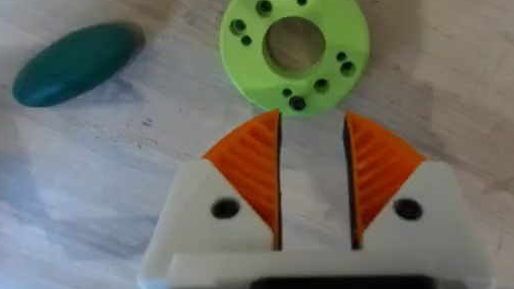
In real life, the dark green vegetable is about 0.087 m long.
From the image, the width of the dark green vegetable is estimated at 0.033 m.
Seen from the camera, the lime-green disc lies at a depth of 0.232 m.
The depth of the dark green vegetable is 0.216 m.
